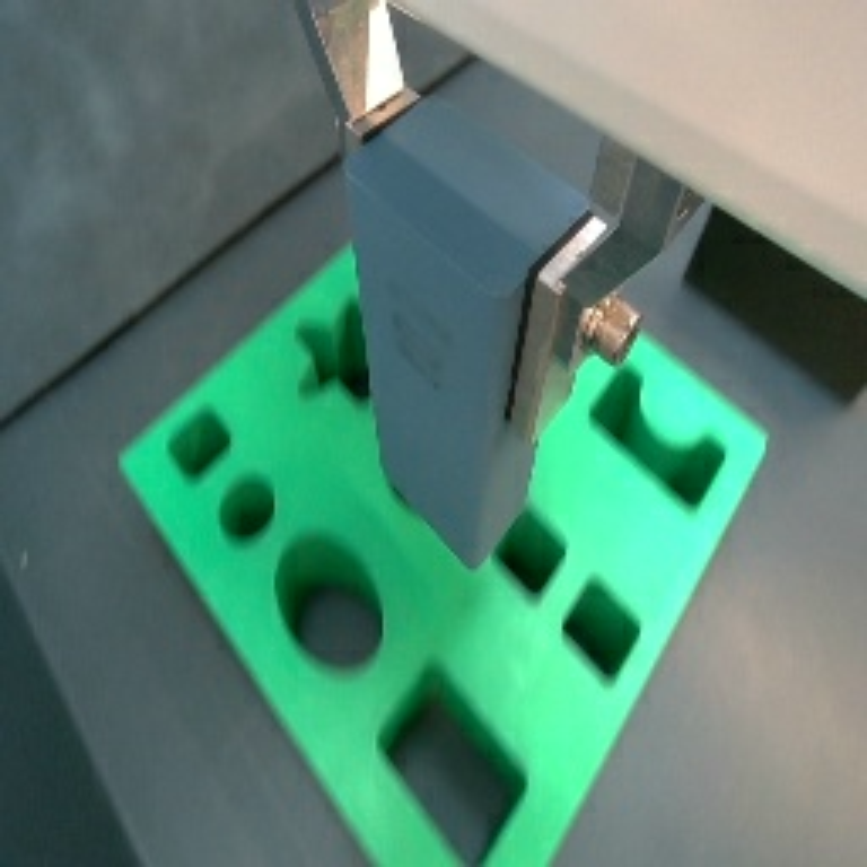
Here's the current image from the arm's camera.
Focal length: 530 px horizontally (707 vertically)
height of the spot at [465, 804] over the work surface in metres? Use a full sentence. Measured up from the work surface, the spot at [465, 804] is at 0.000 metres.
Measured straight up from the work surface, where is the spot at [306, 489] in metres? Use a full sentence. Relative to the work surface, the height of the spot at [306, 489] is 0.049 metres.
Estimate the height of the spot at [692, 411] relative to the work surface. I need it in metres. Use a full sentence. Measured up from the work surface, the spot at [692, 411] is at 0.049 metres.
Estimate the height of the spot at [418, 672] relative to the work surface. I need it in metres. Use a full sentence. The spot at [418, 672] is 0.048 metres above the work surface.
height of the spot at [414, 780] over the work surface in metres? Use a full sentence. The spot at [414, 780] is 0.000 metres above the work surface.
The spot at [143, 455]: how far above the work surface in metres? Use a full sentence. Measured up from the work surface, the spot at [143, 455] is at 0.048 metres.
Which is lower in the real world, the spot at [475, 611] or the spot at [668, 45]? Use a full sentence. The one that's lower is the spot at [475, 611].
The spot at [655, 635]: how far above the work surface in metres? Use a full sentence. Measured up from the work surface, the spot at [655, 635] is at 0.048 metres.
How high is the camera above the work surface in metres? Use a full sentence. The camera is 0.269 metres above the work surface.
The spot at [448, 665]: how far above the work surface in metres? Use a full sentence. Measured up from the work surface, the spot at [448, 665] is at 0.048 metres.
